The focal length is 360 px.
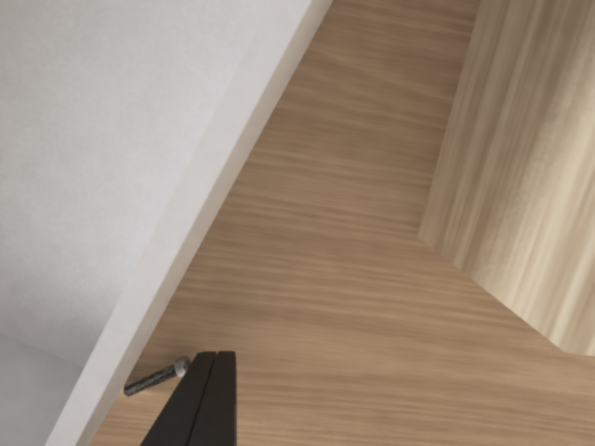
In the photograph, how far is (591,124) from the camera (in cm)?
5.8

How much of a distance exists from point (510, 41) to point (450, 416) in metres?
0.12

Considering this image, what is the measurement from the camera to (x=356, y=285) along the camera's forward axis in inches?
4.64

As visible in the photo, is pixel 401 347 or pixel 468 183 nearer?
pixel 468 183

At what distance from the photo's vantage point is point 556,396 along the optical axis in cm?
13.4

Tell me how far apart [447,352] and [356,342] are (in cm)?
3.3

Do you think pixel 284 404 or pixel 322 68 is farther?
pixel 284 404

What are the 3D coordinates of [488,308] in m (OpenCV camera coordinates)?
(0.065, 0.029, 0.123)

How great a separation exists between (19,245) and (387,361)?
121mm

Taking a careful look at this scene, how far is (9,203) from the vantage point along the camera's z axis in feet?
0.33

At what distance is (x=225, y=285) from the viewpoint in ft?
0.38

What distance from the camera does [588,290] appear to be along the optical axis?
0.05 metres

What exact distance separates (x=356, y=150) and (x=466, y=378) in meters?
0.09

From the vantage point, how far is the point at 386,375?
0.13 meters

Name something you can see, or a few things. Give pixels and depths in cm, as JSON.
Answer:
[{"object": "bolt", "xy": [158, 376], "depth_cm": 11.7}]

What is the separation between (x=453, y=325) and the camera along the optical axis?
0.12 metres

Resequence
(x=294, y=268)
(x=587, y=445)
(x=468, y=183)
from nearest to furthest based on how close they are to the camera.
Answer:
1. (x=468, y=183)
2. (x=294, y=268)
3. (x=587, y=445)

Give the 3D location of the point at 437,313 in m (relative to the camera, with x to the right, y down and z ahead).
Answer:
(0.047, 0.031, 0.122)
